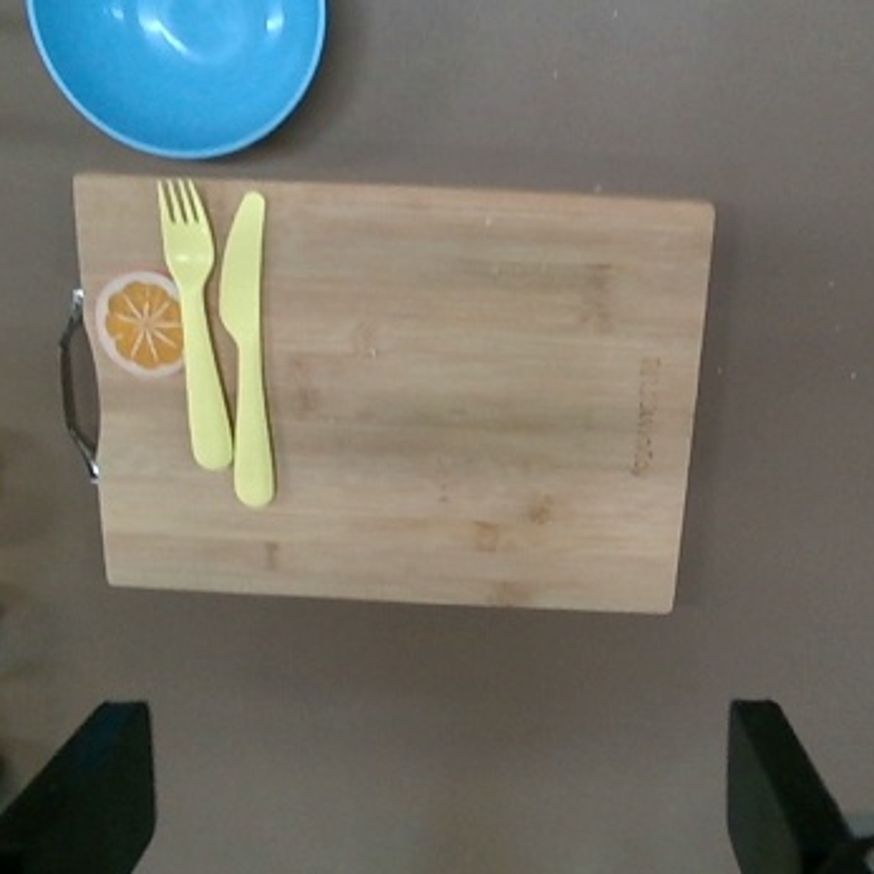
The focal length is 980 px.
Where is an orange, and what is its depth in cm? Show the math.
Position in the image: (139, 311)
Edges: (138, 273), (138, 374)
Apparent size = 374 − 273 = 101 px
Physical size ≈ 5.4 cm
Depth = focal length × physical size / apparent size = 980 × 5.4 / 101 = 52.4 cm
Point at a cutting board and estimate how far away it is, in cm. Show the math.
Position in the image: (482, 353)
Edges: (97, 377), (694, 408)
Apparent size = √((694 − 97)² + (408 − 377)²) = 598 px
Physical size ≈ 32.2 cm
Depth = focal length × physical size / apparent size = 980 × 32.2 / 598 = 52.8 cm
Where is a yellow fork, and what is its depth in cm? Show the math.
Position in the image: (185, 227)
Edges: (179, 179), (219, 466)
Apparent size = √((219 − 179)² + (466 − 179)²) = 290 px
Physical size ≈ 15.6 cm
Depth = focal length × physical size / apparent size = 980 × 15.6 / 290 = 52.7 cm
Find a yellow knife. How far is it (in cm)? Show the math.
Position in the image: (240, 255)
Edges: (241, 205), (250, 505)
Apparent size = √((250 − 241)² + (505 − 205)²) = 300 px
Physical size ≈ 16.5 cm
Depth = focal length × physical size / apparent size = 980 × 16.5 / 300 = 53.9 cm
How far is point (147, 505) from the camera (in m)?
0.55
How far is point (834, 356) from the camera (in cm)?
53.1
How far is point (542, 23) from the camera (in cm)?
48.4
